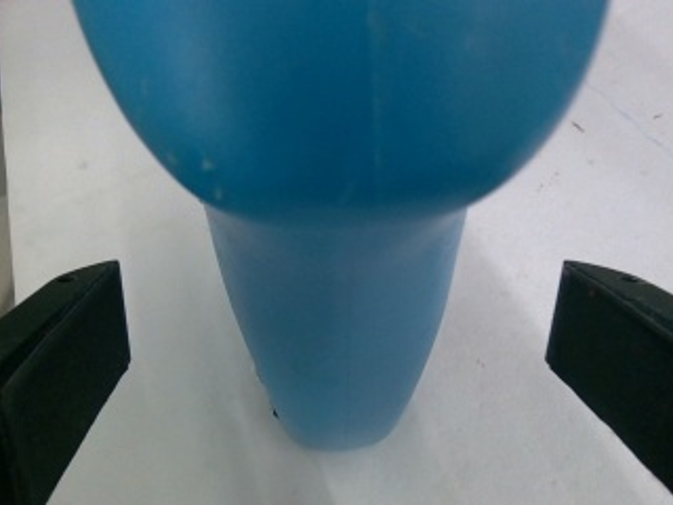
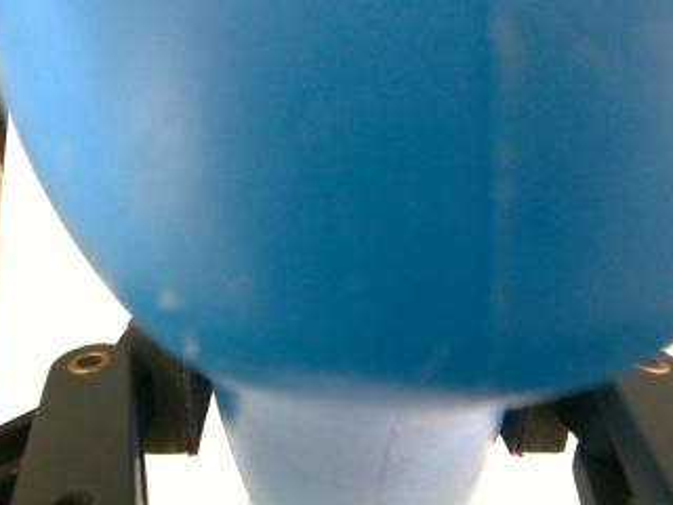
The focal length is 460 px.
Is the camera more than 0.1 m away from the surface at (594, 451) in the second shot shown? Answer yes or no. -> no
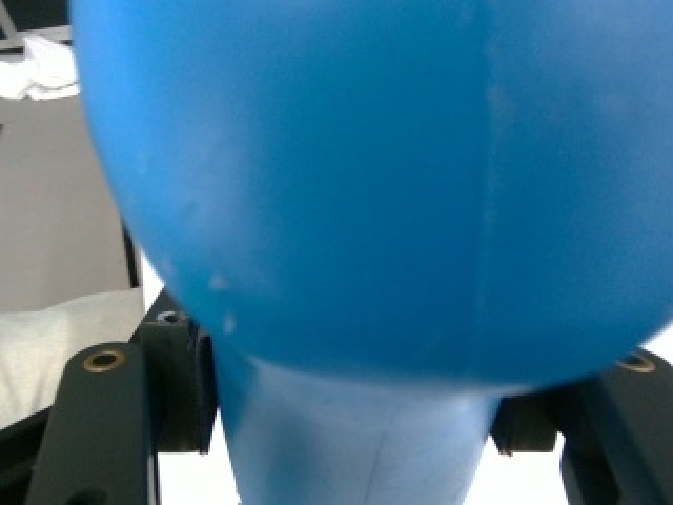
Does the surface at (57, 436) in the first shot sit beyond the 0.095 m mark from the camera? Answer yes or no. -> no
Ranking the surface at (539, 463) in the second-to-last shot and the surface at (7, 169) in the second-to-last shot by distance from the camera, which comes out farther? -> I think the surface at (7, 169) in the second-to-last shot.
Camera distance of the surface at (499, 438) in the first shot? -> Maybe 0.162 m.
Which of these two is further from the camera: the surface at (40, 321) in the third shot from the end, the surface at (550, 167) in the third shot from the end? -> The surface at (550, 167) in the third shot from the end, it's more distant.
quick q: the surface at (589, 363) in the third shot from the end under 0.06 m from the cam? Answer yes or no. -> no
